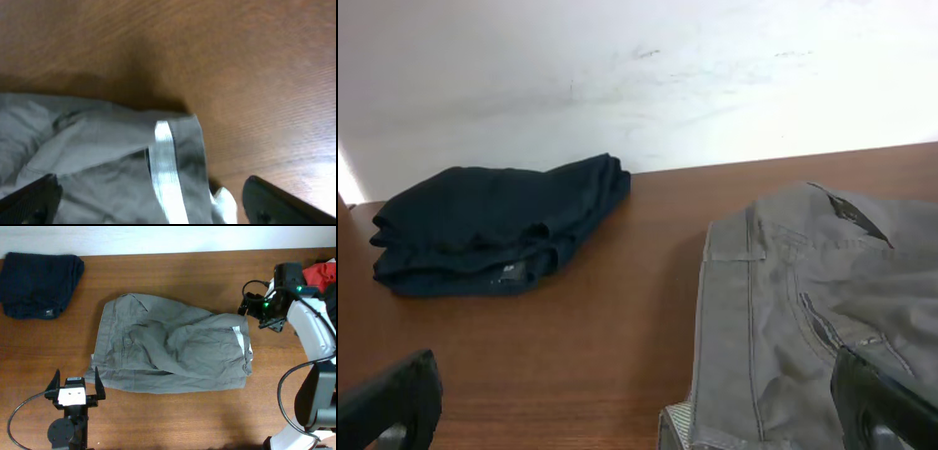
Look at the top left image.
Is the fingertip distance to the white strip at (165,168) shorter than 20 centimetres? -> yes
